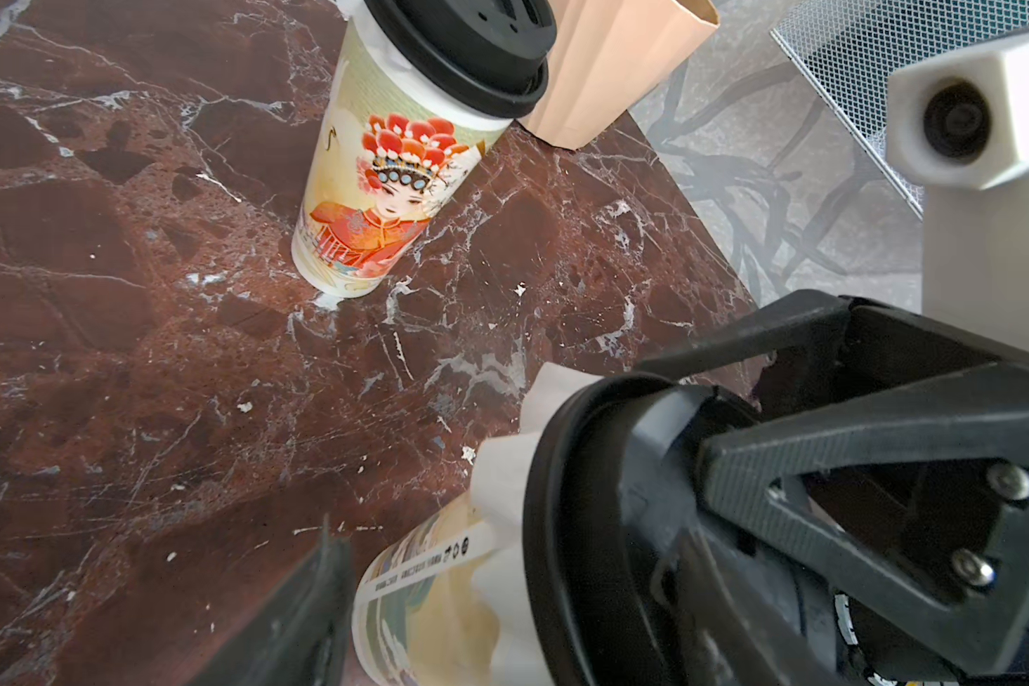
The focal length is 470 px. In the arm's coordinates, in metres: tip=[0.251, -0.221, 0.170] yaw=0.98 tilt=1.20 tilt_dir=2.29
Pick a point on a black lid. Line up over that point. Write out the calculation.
Black lid: pixel (454, 1)
Where the gripper would land: (303, 626)
Error right in the picture: about -0.032 m, ignoring height (the point only appears right of the landing spot because of the viewpoint)
Error up in the picture: about 0.161 m
Picture right, in the arm's axes = (cos(yaw), sin(yaw)) = (cos(0.98), sin(0.98)) = (0.557, 0.830)
Picture up, in the arm's axes = (-sin(yaw), cos(yaw)) = (-0.830, 0.557)
Move = error right * picture right + error up * picture up = -0.032 * (0.557, 0.830) + 0.161 * (-0.830, 0.557) = (-0.151, 0.063) m
Goal = tip + move = (0.251, -0.221) + (-0.151, 0.063) = (0.100, -0.158) m
Length of the move = sqrt((-0.151)^2 + 0.063^2) = 0.164 m
Lined up before moving (within 0.02 m)? 0.164 >= 0.02, so no
